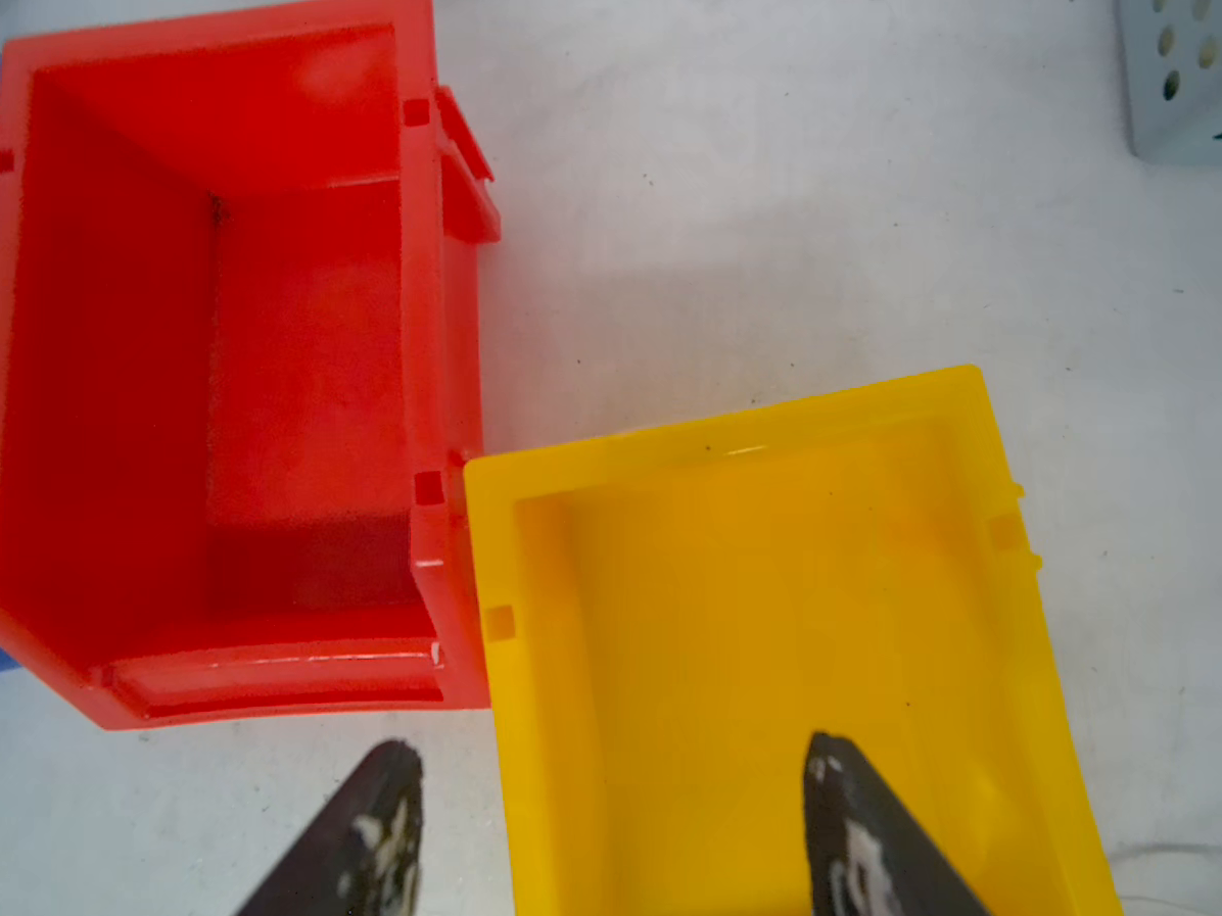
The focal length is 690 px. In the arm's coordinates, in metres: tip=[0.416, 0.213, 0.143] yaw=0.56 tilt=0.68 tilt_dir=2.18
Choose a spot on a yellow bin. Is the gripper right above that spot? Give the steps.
Yellow bin: pixel (758, 577)
Where the gripper would land: (632, 645)
Gap right in the image ≈ 0.041 m
Gap up in the image ≈ 0.020 m
Image right, in the arm's axes = (cos(yaw), sin(yaw)) = (cos(0.56), sin(0.56)) = (0.847, 0.531)
Image up, in the arm's axes = (-sin(yaw), cos(yaw)) = (-0.531, 0.847)
Move = gap right × image right + gap up × image up = 0.041 × (0.847, 0.531) + 0.020 × (-0.531, 0.847) = (0.024, 0.039) m
Target = tip + move = (0.416, 0.213) + (0.024, 0.039) = (0.440, 0.252) m
Distance to move = √(0.024² + 0.039²) = 0.046 m
Lined up (within 0.02 m)? 0.046 ≥ 0.02, so no
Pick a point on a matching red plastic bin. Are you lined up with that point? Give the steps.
Matching red plastic bin: pixel (227, 428)
Where the gripper would land: (632, 645)
Gap right in the image ≈ -0.141 m
Gap up in the image ≈ 0.066 m
Image right, in the arm's axes = (cos(yaw), sin(yaw)) = (cos(0.56), sin(0.56)) = (0.847, 0.531)
Image up, in the arm's axes = (-sin(yaw), cos(yaw)) = (-0.531, 0.847)
Move = gap right × image right + gap up × image up = -0.141 × (0.847, 0.531) + 0.066 × (-0.531, 0.847) = (-0.154, -0.019) m
Target = tip + move = (0.416, 0.213) + (-0.154, -0.019) = (0.262, 0.194) m
Distance to move = √((-0.154)² + (-0.019)²) = 0.155 m
Lined up (within 0.02 m)? 0.155 ≥ 0.02, so no
